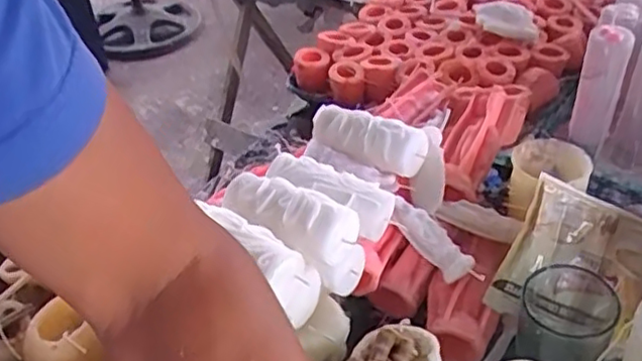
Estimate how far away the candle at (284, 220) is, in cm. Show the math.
Edges: (233, 180), (357, 245)
Real span ≈ 11.2 cm
Span in the image = √((357 − 233)² + (245 − 180)²) = 140 px
Focal length ≈ 670 px
Depth = focal length × real span / span in the image = 670 × 11.2 / 140 = 53.6 cm
